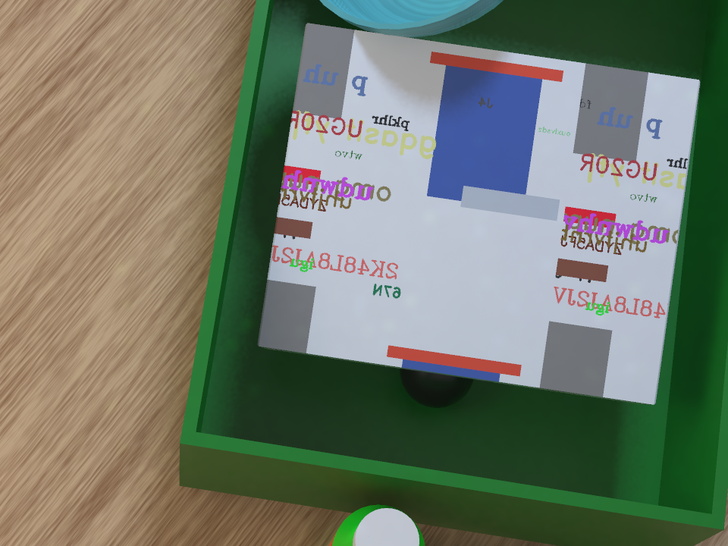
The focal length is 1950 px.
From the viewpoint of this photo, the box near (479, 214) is 960 millimetres away.
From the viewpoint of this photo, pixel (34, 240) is 1053 millimetres away.
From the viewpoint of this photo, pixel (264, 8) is 972 millimetres away.
